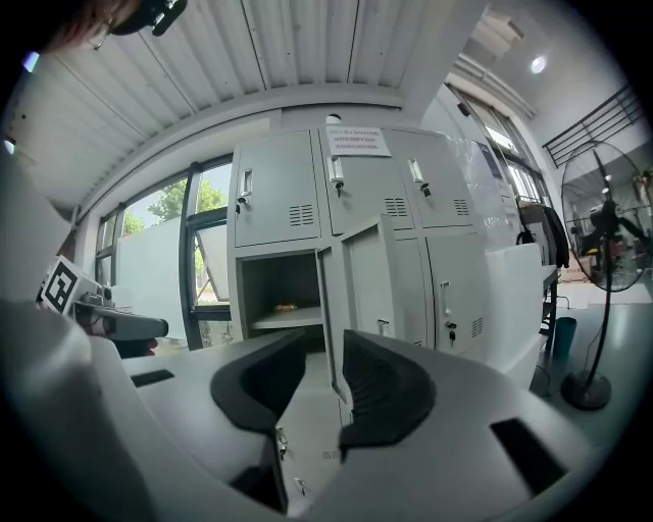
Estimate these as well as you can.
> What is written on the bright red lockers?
The lockers are grey, not red.
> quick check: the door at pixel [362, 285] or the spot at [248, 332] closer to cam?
the door at pixel [362, 285]
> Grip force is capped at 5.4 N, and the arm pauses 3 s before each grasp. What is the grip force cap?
5.4 N.
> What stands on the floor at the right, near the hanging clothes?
A black standing fan.
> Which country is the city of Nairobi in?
Kenya.
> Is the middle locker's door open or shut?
Open.
